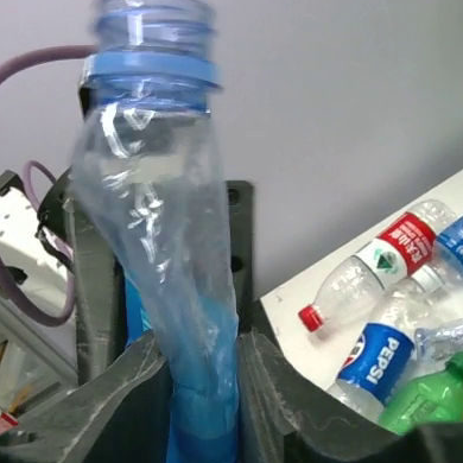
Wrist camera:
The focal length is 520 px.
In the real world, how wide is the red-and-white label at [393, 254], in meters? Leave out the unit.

0.086

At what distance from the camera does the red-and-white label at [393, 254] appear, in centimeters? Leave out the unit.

62.8

